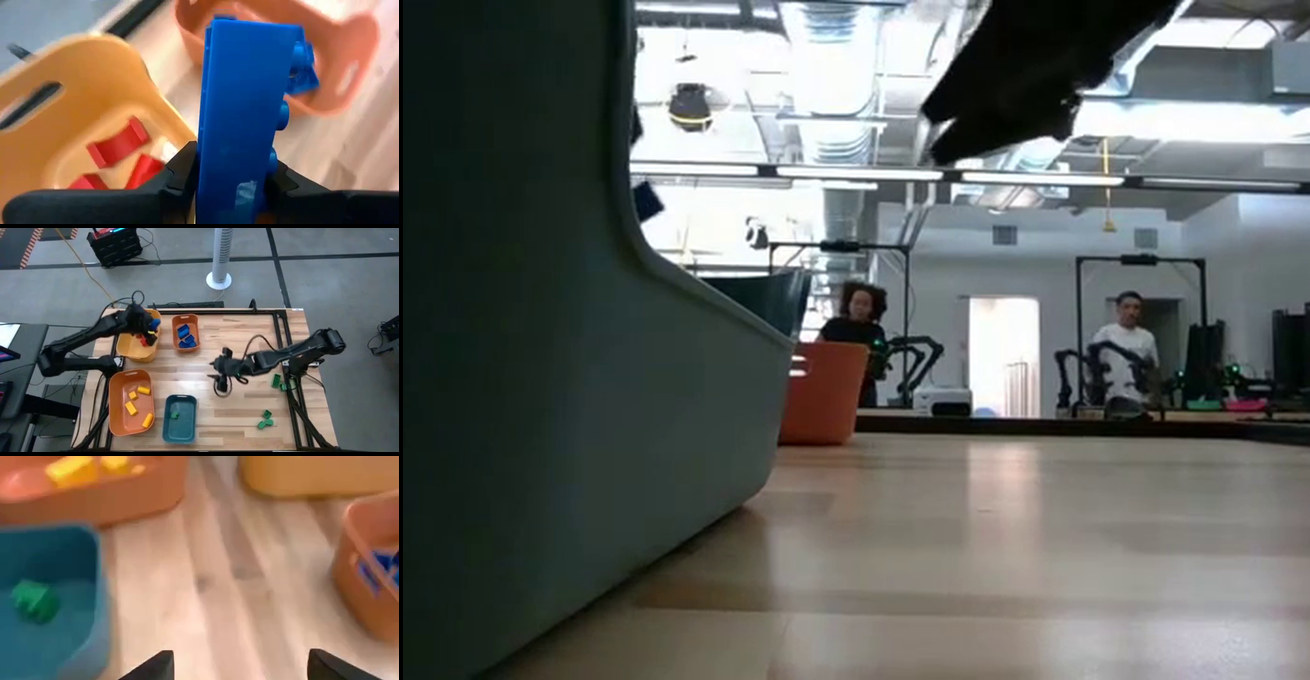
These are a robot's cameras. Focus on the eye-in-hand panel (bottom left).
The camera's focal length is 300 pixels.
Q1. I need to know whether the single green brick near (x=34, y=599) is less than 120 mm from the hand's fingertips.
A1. Nope

